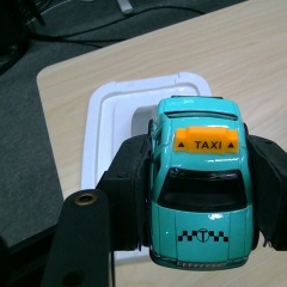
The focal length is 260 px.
1. Width across the teal toy taxi at <200, 179>, please.
3.4 centimeters
2. What length does the teal toy taxi at <200, 179> have?
6.9 centimeters
